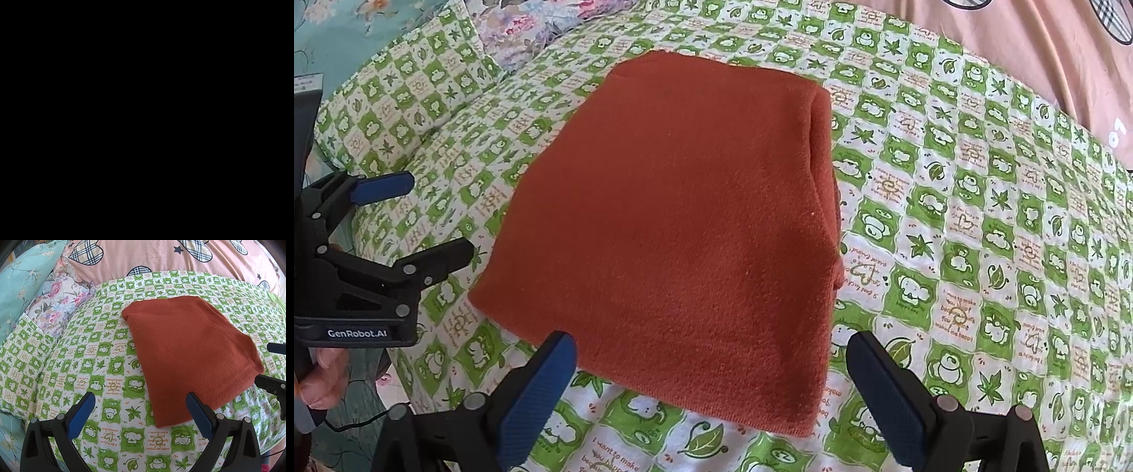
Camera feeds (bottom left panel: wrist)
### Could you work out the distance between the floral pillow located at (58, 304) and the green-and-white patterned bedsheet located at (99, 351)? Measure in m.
0.354

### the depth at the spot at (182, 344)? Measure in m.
0.187

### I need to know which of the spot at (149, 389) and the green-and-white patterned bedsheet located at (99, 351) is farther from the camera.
green-and-white patterned bedsheet located at (99, 351)

